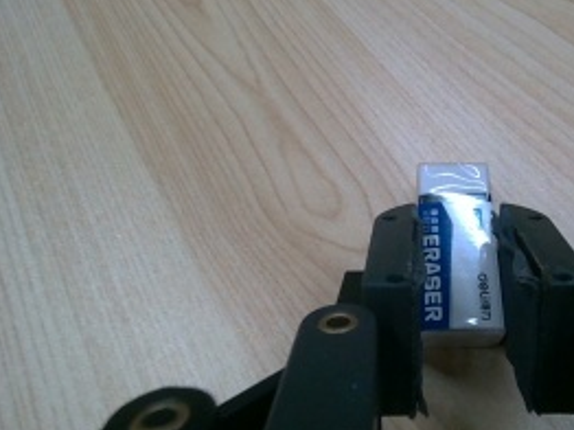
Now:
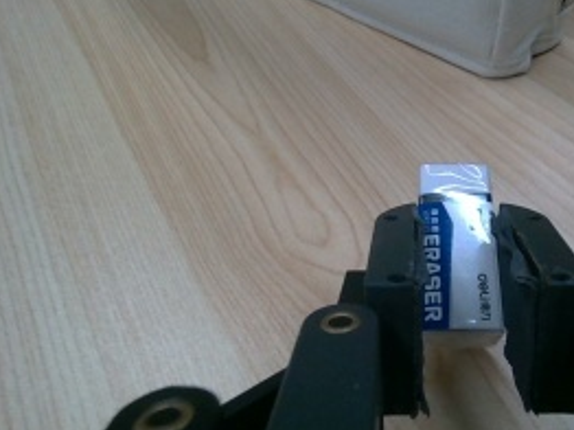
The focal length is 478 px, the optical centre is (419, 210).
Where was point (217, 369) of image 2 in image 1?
[216, 356]
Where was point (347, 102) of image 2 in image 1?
[357, 57]
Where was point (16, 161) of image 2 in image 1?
out of view
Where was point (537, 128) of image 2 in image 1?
[569, 92]
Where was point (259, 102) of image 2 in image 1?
[259, 55]
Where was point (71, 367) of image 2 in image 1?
[50, 350]
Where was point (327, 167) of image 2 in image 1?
[336, 130]
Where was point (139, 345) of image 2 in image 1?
[127, 327]
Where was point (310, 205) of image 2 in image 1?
[317, 172]
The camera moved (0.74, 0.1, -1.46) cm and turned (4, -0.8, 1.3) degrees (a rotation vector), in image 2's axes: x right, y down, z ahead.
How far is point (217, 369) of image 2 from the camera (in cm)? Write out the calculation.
Same point in image 1: (216, 356)
Lens distortion: small
Without the rotation = (216, 356) rotated by (-4, 0.8, -1.3) degrees = (223, 397)
Parallax in y = 397 - 369 = 28 px
Pixels from centre = 397 - 210 = 187 px
Depth = (focal length * move down - pixels from centre * move ahead) / parallax = (478 * 0.1 - 187 * (-1.46)) / 28 = (47.8 - (-273.02)) / 28 = 320.82 / 28 = 11.5 cm
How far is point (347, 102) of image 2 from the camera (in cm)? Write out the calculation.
Same point in image 1: (357, 57)
Lens distortion: small
Without the rotation = (357, 57) rotated by (-4, 0.8, -1.3) degrees = (362, 95)
Parallax in x = 362 - 347 = 15 px
Pixels from centre = 362 - 419 = -57 px
Depth = (focal length * move right - pixels from centre * move ahead) / parallax = (478 * 0.74 - (-57) * (-1.46)) / 15 = (353.72 - 83.22) / 15 = 270.5 / 15 = 18.0 cm
